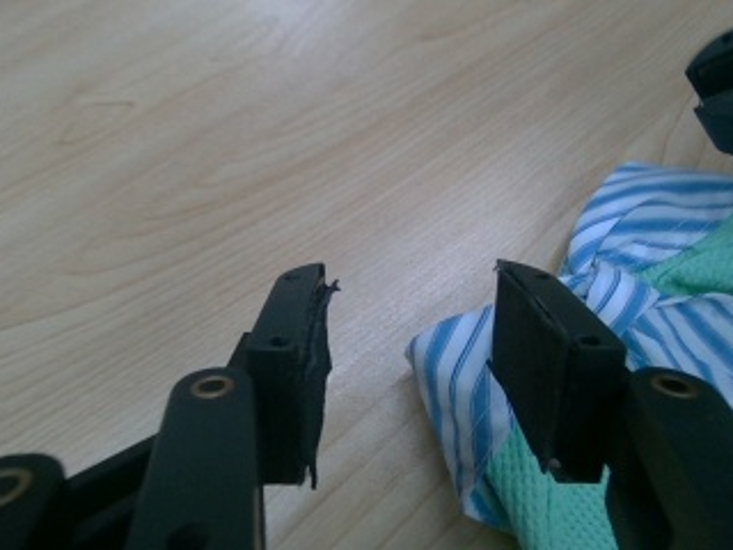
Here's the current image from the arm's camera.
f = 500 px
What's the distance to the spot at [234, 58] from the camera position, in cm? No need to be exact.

around 21 cm

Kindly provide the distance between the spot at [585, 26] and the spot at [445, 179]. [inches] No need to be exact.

around 4 in

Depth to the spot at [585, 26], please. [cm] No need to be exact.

around 23 cm

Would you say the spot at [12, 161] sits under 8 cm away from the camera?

no

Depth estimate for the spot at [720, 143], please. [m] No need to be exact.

around 0.14 m

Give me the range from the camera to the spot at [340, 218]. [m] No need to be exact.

around 0.18 m

